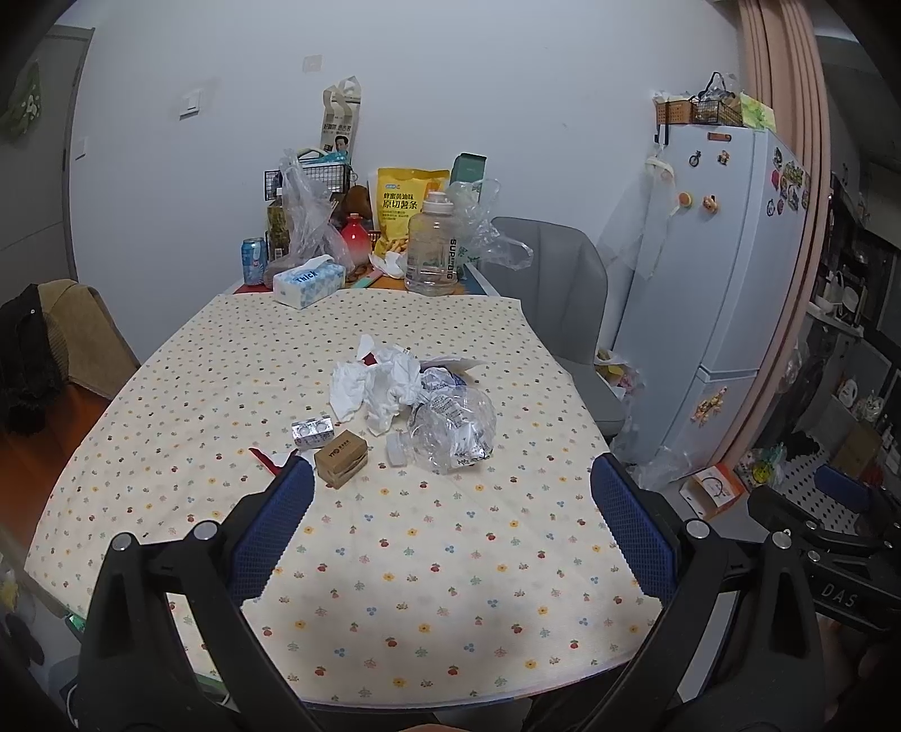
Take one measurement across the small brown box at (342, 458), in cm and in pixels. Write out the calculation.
Real size ≈ 3.8 cm
Edges: (328, 442), (355, 473)
Size in the image = √((355 - 328)² + (473 - 442)²) = 41 px
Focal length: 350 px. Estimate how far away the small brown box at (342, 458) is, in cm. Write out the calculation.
Distance from the camera = focal length · real size / size in the image = 350 · 3.8 / 41 = 32.4 cm
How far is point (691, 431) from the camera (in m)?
1.071
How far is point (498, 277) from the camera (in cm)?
111.3
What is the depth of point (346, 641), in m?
0.175
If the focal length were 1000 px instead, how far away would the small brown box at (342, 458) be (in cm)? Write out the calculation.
Distance from the camera = focal length · real size / size in the image = 1000 · 3.8 / 41 = 92.7 cm
